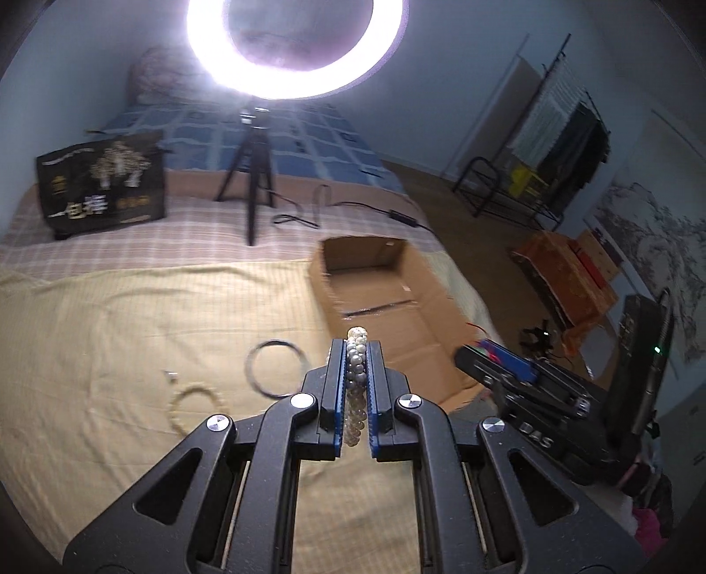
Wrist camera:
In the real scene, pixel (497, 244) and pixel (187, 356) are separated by 185.1 cm, point to point.
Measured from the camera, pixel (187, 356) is 24.9 cm away.
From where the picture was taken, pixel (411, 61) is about 127.9 cm away.
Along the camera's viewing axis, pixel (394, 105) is 153.2 cm out.
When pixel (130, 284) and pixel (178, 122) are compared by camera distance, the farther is pixel (178, 122).
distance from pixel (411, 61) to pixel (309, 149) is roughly 121.3 cm
